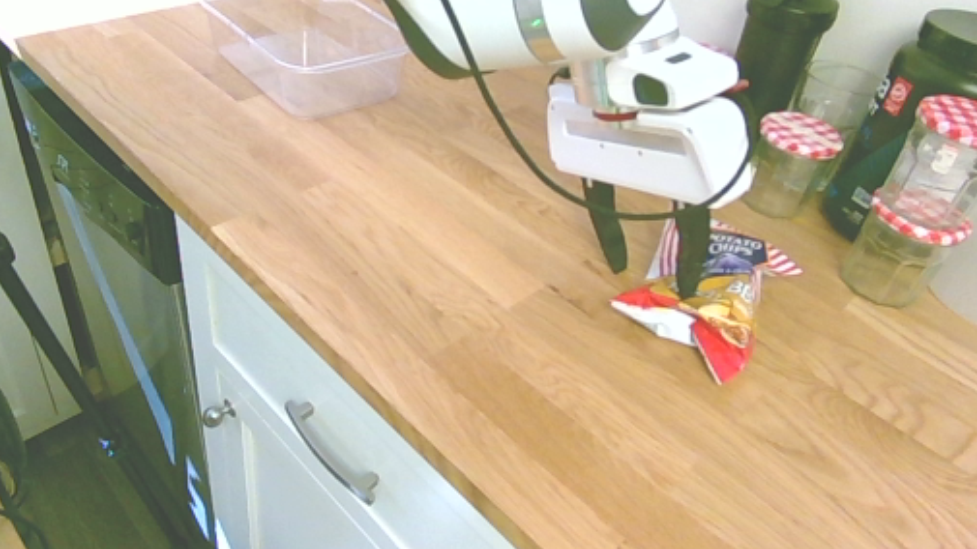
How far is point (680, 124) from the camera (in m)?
0.54
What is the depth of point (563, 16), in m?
0.47
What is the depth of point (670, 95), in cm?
53.0
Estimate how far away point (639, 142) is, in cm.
60.0
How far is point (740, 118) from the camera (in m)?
0.54
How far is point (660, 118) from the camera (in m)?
0.55
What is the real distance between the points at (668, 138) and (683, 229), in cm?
7.8
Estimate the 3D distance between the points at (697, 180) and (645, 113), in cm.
6.3
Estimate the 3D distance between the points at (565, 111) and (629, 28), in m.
0.18
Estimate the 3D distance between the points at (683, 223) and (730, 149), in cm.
7.8
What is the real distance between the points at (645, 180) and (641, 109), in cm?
6.6
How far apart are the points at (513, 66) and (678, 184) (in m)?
0.16
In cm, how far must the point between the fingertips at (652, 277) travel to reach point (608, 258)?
4.7
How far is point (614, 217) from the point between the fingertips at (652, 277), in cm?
6.4
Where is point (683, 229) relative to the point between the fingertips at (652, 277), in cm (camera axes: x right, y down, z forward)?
0.3, -4.3, -7.4
